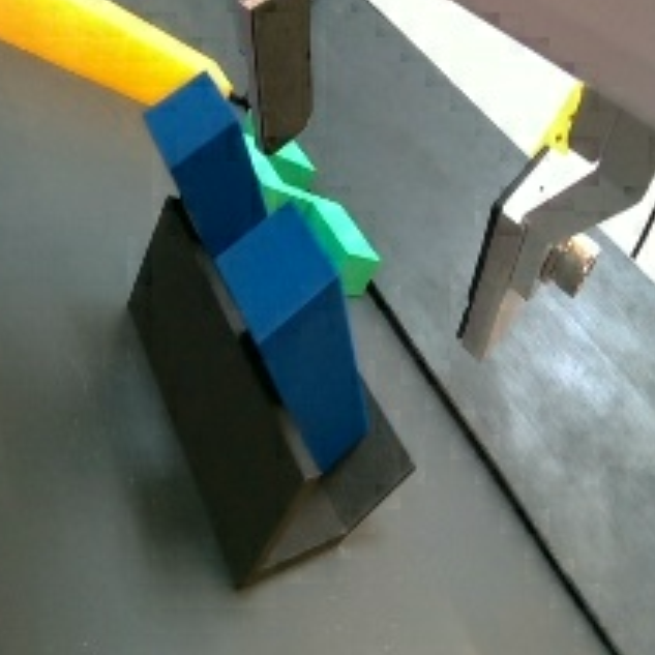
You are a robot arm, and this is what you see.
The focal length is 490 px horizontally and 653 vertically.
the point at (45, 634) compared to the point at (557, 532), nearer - the point at (45, 634)
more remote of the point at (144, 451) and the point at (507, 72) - the point at (507, 72)
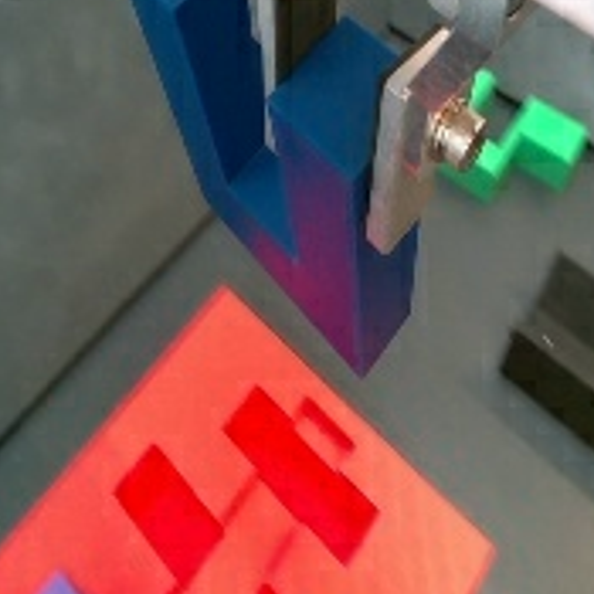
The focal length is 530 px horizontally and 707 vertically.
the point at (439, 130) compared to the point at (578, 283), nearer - the point at (439, 130)
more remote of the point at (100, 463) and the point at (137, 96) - the point at (137, 96)
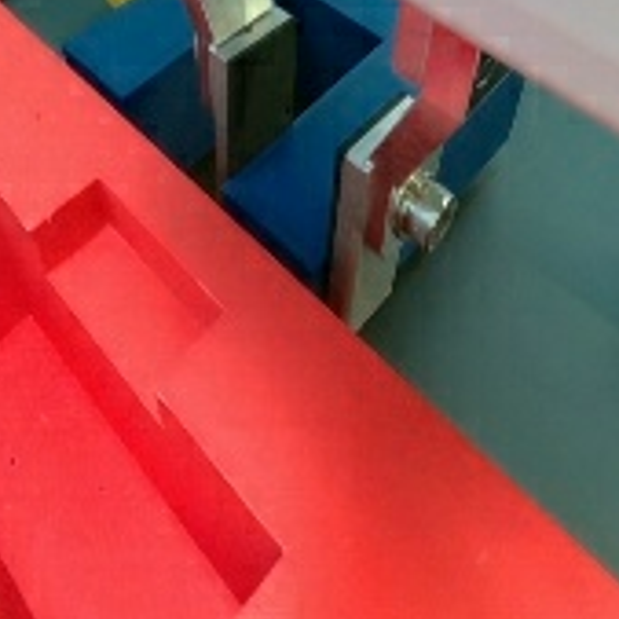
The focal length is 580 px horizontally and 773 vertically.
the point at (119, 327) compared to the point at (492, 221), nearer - the point at (119, 327)
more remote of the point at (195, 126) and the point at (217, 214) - the point at (195, 126)
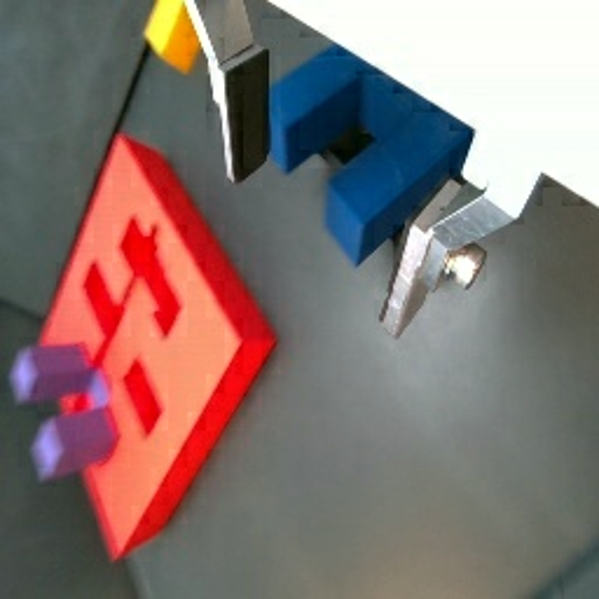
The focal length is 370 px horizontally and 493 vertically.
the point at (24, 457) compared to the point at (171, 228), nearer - the point at (171, 228)
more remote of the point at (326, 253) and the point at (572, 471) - the point at (326, 253)
